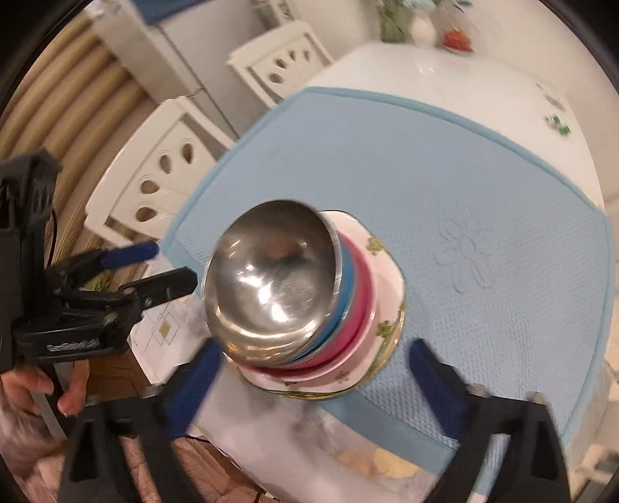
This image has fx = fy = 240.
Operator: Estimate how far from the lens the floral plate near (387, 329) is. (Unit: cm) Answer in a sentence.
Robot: I'd estimate 17.1 centimeters.
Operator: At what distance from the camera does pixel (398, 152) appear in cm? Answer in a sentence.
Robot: I'd estimate 28.4 centimeters.
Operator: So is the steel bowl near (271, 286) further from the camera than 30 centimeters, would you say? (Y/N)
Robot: N
